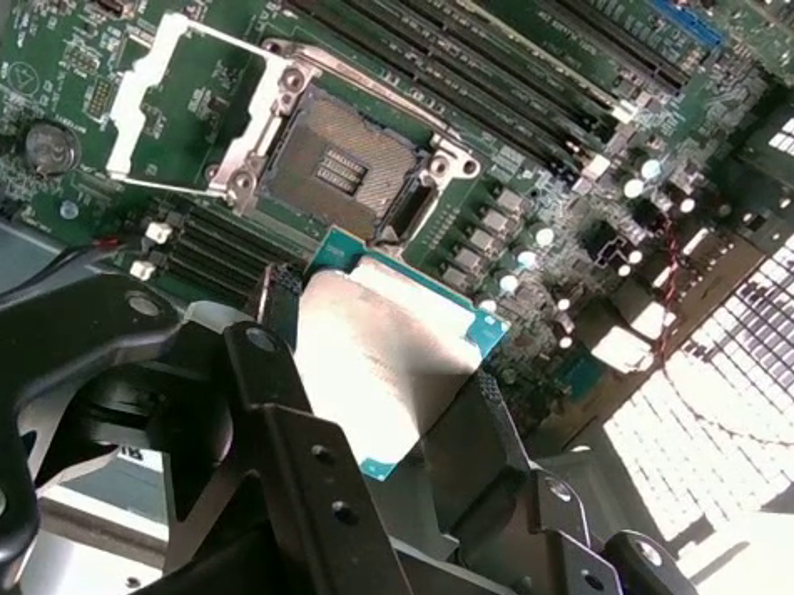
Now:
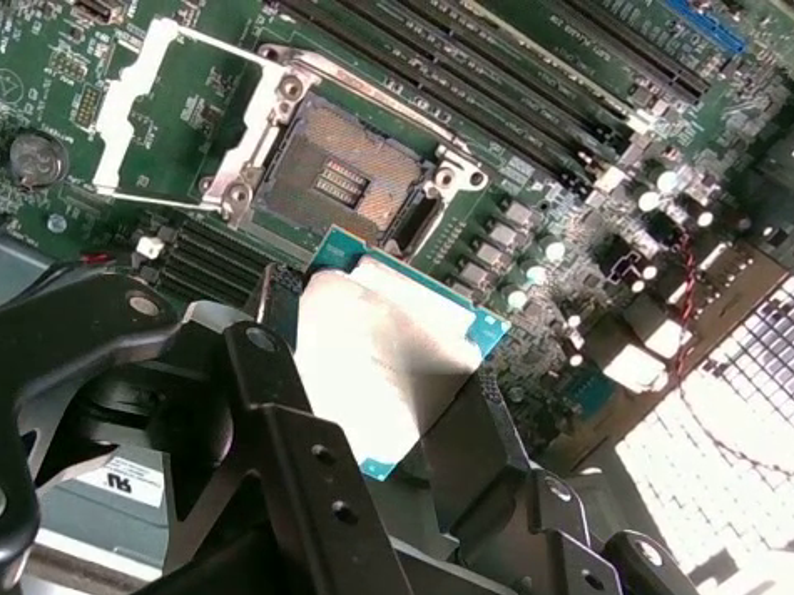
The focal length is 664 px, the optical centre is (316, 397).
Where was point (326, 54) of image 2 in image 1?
[326, 48]
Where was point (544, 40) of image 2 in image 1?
[532, 35]
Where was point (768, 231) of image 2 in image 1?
[747, 217]
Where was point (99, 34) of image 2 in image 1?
[111, 29]
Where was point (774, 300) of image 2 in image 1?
[752, 281]
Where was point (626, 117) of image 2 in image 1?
[610, 108]
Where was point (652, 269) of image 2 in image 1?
[638, 254]
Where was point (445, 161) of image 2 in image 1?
[439, 150]
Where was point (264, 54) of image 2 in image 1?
[268, 47]
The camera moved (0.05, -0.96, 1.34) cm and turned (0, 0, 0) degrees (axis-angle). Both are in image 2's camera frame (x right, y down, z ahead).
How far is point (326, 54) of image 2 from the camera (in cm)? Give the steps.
Same point in image 1: (326, 48)
Lens distortion: small
Without the rotation = (326, 48) rotated by (0, 0, 0) degrees = (326, 48)
Shift in y = 48 − 54 = -6 px, too small to triangulate
Depth by eye ≈ 24.3 cm
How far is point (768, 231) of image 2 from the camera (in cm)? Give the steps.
Same point in image 1: (747, 217)
Lens distortion: small
Without the rotation = (747, 217) rotated by (0, 0, 0) degrees = (747, 217)
Shift in x = 747 − 768 = -21 px
Pixels from centre = 747 − 316 = 431 px
Depth = (focal length × move right − pixels from centre × move ahead) / shift = (664 × 0.05 − 431 × 1.34) / (-21) = (33.2 − 577.54) / (-21) = -544.34 / (-21) = 25.9 cm
